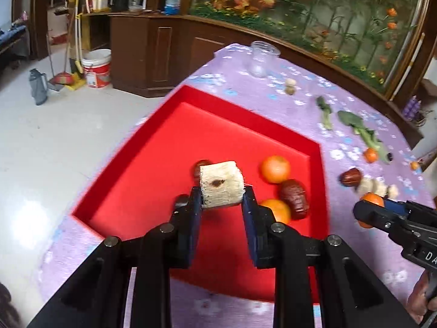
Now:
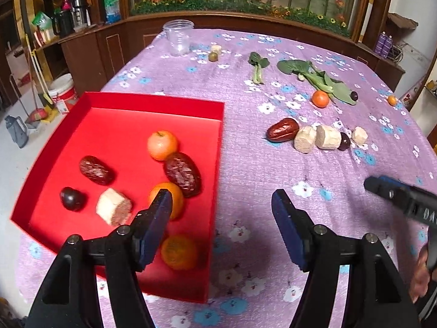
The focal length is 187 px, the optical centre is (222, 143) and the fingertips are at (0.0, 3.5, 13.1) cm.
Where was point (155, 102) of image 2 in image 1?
[257, 122]
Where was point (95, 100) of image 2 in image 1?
[192, 96]
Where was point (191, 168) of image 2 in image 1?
[305, 196]
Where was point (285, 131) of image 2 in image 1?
[353, 179]
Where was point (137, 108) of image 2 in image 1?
[234, 120]
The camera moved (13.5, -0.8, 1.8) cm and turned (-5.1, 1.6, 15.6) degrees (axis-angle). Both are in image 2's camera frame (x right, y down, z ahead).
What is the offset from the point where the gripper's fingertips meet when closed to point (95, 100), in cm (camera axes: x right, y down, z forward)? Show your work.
Match in image 1: (192, 96)
Lens distortion: too large to triangulate
Estimated depth ~ 25.2 cm
Right of the camera ~ -21.0 cm
Down from the camera ~ -7.1 cm
Offset = (right, down, depth) - fingertips = (-21.0, -7.1, 25.2) - (0.0, 3.5, 13.1) = (-21.0, -10.6, 12.1) cm
Is that point where the fingertips would close? no
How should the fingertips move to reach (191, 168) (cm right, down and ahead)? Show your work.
Match in image 1: (305, 196)
Lens distortion: too large to triangulate
Estimated depth ~ 18.4 cm
Right of the camera = (x - centre x) * depth / focal length = (191 - 222) * 18.4 / 187 = -3.1 cm
Down from the camera = (y - centre y) * depth / focal length = (168 - 143) * 18.4 / 187 = 2.5 cm
Offset = (right, down, depth) - fingertips = (-3.1, 2.5, 18.4) - (0.0, 3.5, 13.1) = (-3.1, -1.0, 5.3) cm
Is that point where the fingertips would close? no
